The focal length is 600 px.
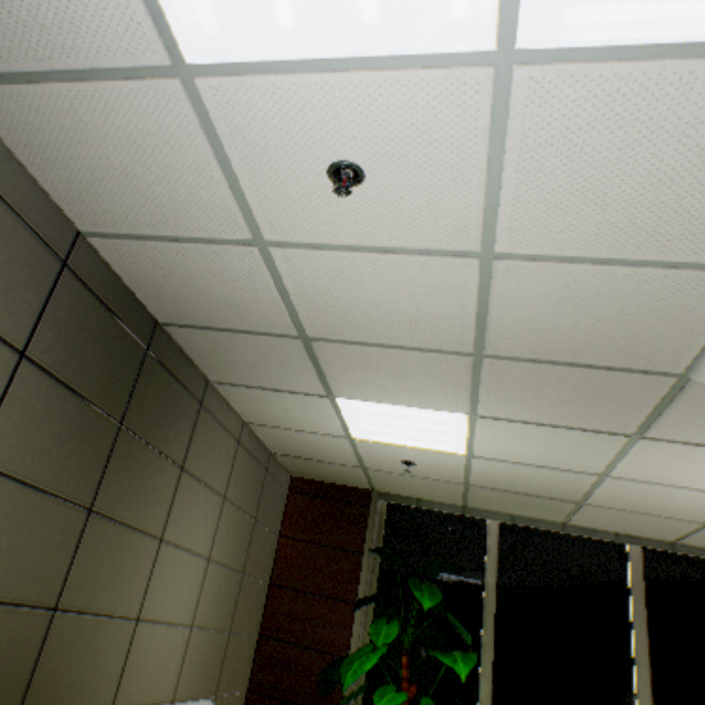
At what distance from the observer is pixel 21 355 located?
2642mm

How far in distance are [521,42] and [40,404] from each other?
2.56 meters

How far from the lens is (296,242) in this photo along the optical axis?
8.80 ft

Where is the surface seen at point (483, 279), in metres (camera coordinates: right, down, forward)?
(0.57, -0.34, 2.76)

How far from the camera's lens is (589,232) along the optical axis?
233 cm

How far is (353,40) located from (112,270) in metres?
2.14

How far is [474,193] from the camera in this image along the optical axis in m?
2.21

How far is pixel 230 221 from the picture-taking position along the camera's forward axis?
8.56ft

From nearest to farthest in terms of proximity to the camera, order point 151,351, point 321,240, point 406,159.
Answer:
point 406,159 < point 321,240 < point 151,351

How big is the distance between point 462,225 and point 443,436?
2.78 meters

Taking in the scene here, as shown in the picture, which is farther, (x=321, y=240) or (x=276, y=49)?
(x=321, y=240)

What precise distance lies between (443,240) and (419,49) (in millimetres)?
946

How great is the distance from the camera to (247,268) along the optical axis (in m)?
2.98

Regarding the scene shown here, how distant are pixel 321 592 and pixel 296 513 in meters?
0.86

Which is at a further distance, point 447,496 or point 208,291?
point 447,496

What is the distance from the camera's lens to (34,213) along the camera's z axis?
8.49 ft

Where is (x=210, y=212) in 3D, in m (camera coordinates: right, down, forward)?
(-0.64, -0.63, 2.56)

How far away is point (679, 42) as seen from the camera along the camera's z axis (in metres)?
1.56

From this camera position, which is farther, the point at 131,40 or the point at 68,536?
the point at 68,536

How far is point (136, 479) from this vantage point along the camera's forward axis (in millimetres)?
3823

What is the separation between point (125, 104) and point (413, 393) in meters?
2.72

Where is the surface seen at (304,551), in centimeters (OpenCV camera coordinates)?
(-59, 218, 707)

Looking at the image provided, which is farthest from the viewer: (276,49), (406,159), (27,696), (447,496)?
(447,496)
